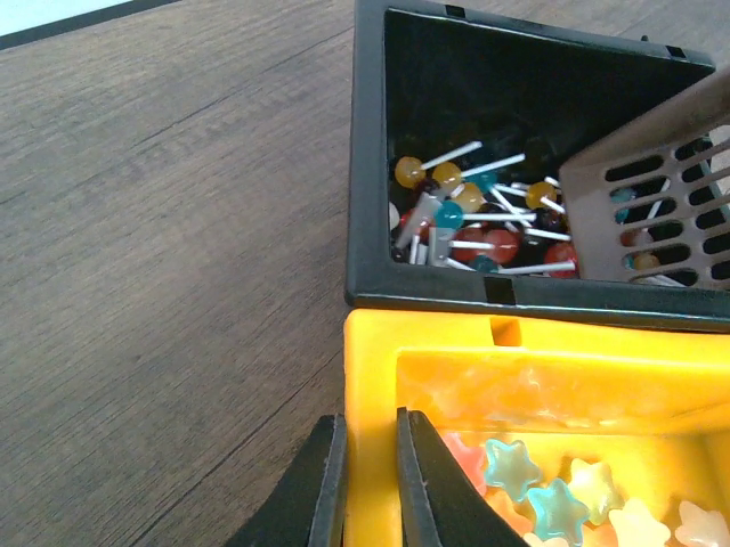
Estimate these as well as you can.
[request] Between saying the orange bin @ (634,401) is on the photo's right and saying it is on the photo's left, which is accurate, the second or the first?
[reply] The first
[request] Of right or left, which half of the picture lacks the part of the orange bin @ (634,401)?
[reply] Left
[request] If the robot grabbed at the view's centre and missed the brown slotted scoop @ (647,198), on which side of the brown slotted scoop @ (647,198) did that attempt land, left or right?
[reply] Left
